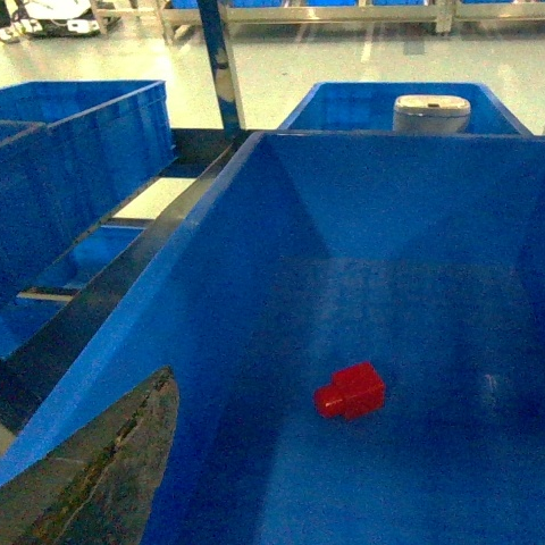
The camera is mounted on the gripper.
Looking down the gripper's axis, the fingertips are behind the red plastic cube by 8.5 inches.
